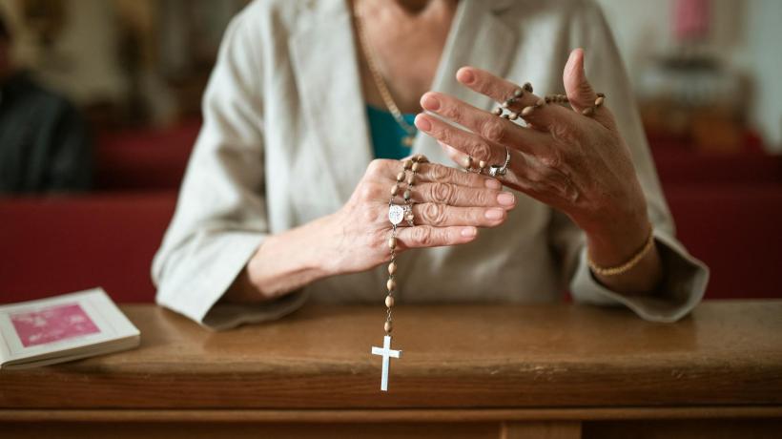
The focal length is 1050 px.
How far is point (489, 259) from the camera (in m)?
1.10
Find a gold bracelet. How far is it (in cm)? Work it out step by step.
Location: (626, 264)
Edge pixels: (594, 273), (653, 244)
Size in pixels = √((653 − 594)² + (273 − 244)²) = 66 px
Real size ≈ 6.1 cm
Depth = focal length × real size / size in pixels = 1050 × 6.1 / 66 = 97.0 cm
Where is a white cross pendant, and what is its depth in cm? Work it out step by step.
Location: (385, 359)
Edge pixels: (384, 390), (386, 335)
Size in pixels = √((386 − 384)² + (390 − 335)²) = 55 px
Real size ≈ 4.5 cm
Depth = focal length × real size / size in pixels = 1050 × 4.5 / 55 = 85.9 cm
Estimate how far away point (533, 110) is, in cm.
82.3
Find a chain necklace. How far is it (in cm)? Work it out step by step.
Location: (382, 83)
Edge pixels: (357, 7), (411, 146)
Size in pixels = √((411 − 357)² + (146 − 7)²) = 149 px
Real size ≈ 16.2 cm
Depth = focal length × real size / size in pixels = 1050 × 16.2 / 149 = 114.2 cm
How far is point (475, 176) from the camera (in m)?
0.86
